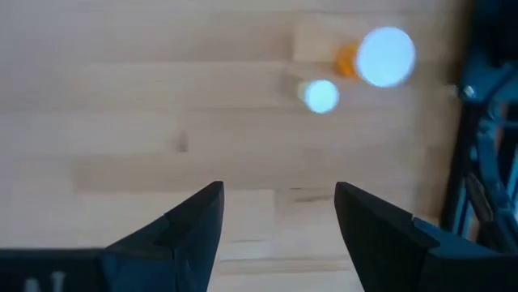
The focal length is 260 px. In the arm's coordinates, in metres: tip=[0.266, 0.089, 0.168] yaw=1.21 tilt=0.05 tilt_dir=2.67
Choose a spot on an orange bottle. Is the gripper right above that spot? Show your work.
Orange bottle: pixel (380, 56)
Spot straight below the gripper: (268, 110)
Offset right in the image ≈ 0.084 m
Offset up in the image ≈ 0.055 m
Image right, in the arm's axes = (cos(yaw), sin(yaw)) = (cos(1.21), sin(1.21)) = (0.353, 0.936)
Image up, in the arm's axes = (-sin(yaw), cos(yaw)) = (-0.936, 0.353)
Move = offset right × image right + offset up × image up = 0.084 × (0.353, 0.936) + 0.055 × (-0.936, 0.353) = (-0.022, 0.098) m
Target = tip + move = (0.266, 0.089) + (-0.022, 0.098) = (0.244, 0.187) m
Length of the move = √((-0.022)² + 0.098²) = 0.100 m
Lined up (within 0.02 m)? 0.100 ≥ 0.02, so no
